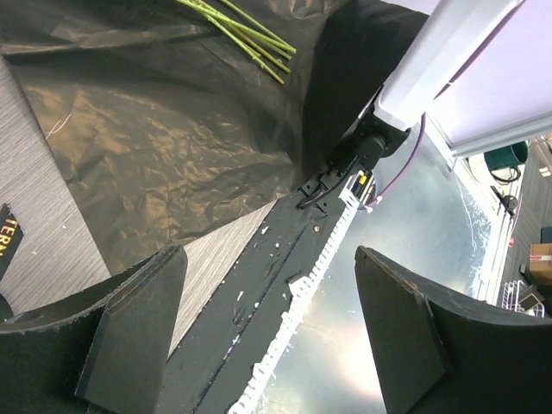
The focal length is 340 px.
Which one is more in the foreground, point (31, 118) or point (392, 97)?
point (31, 118)
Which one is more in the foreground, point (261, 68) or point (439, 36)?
point (439, 36)
